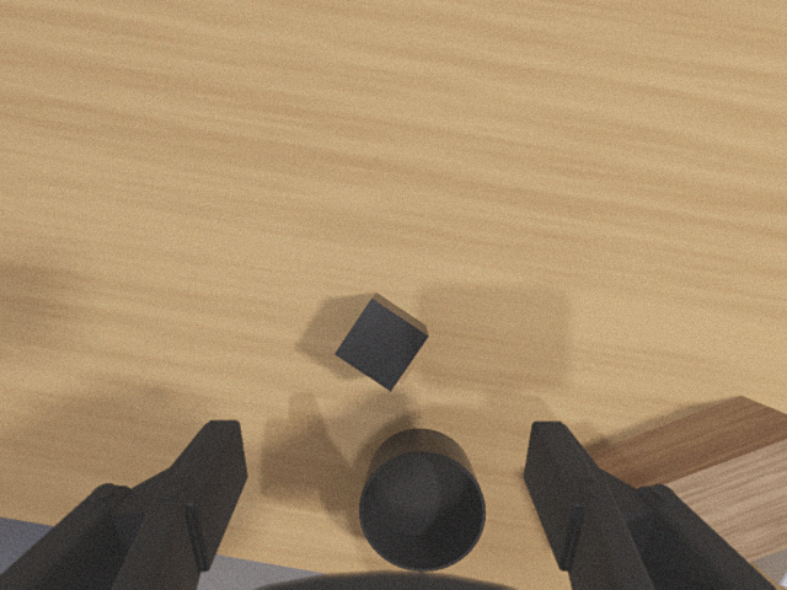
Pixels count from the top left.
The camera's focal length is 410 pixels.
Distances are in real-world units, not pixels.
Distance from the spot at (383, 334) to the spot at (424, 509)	3 in
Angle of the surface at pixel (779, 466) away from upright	90 degrees
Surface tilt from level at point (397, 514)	0 degrees
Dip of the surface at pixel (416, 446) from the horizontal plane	89 degrees
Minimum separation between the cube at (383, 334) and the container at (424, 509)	1 in
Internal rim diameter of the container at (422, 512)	2 in
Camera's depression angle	85 degrees
